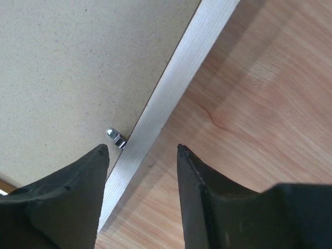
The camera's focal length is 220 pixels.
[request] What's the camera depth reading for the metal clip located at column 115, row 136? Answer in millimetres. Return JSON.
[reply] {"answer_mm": 172}
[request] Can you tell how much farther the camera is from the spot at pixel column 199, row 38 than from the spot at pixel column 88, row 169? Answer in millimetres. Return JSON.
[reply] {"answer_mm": 23}
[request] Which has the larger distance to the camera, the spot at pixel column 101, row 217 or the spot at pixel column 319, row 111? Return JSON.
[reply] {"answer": "spot at pixel column 101, row 217"}
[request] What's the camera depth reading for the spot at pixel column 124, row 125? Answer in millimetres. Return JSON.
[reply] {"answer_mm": 168}
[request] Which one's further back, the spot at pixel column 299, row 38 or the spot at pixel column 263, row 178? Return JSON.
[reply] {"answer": "spot at pixel column 263, row 178"}
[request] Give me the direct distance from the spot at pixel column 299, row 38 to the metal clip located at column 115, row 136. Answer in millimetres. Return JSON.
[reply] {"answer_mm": 140}
